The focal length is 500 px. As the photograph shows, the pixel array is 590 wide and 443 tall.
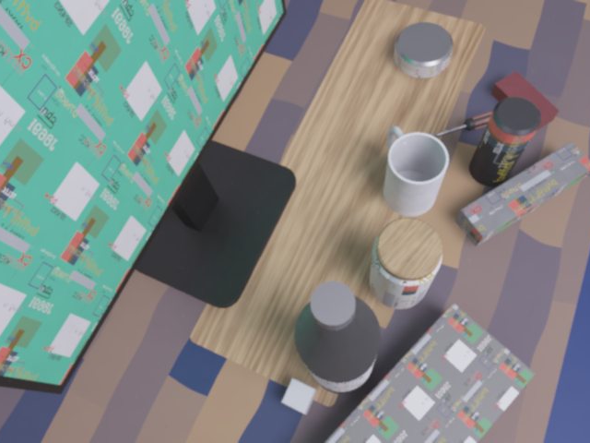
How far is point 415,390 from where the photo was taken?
0.539m

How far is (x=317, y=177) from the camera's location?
0.707 meters

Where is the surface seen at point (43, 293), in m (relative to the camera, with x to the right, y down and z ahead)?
(-0.210, 0.060, 0.416)

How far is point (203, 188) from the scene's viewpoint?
640 millimetres

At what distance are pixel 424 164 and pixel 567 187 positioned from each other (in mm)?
189

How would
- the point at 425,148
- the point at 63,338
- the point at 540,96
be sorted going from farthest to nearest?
the point at 540,96 → the point at 425,148 → the point at 63,338

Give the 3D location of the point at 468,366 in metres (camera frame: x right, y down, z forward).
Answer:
(0.191, 0.159, 0.543)

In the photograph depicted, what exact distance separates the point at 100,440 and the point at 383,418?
13.42 inches

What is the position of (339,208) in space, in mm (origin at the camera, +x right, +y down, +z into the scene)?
(62, -19, 685)

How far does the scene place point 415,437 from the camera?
522 mm

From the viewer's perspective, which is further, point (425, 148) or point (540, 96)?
point (540, 96)

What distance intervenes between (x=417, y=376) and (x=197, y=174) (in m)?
0.348

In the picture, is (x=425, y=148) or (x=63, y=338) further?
(x=425, y=148)

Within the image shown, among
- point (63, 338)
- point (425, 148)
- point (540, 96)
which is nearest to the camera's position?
point (63, 338)

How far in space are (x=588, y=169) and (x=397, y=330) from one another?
0.319 metres

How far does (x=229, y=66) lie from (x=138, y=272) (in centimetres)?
30.4

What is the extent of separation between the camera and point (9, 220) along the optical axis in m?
0.354

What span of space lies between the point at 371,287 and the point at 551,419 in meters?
0.782

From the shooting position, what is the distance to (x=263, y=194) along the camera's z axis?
69.4 centimetres

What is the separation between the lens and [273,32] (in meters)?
0.642

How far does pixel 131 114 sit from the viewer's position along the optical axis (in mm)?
437

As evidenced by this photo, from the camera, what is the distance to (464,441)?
51.5 centimetres
